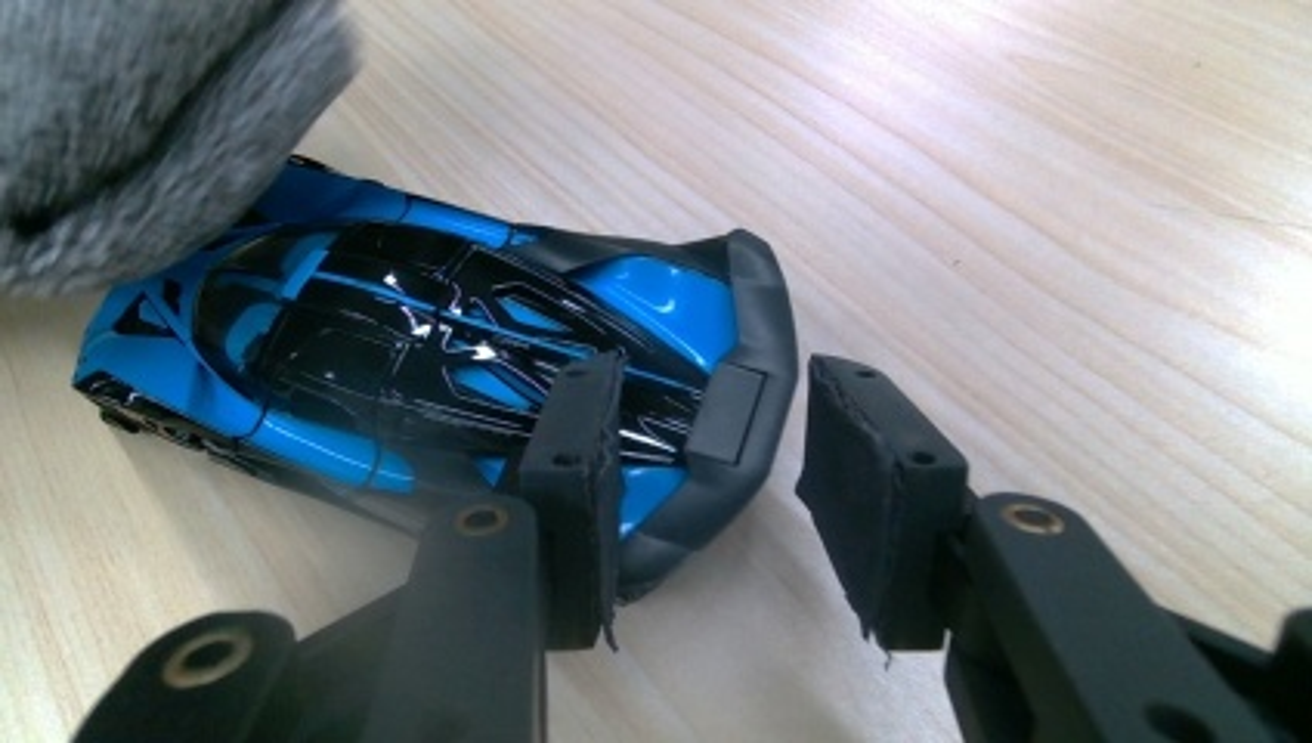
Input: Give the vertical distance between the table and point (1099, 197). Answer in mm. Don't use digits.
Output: zero millimetres
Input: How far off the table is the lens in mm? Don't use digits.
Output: one hundred twenty-eight millimetres
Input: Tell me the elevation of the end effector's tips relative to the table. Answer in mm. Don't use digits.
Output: twenty-seven millimetres
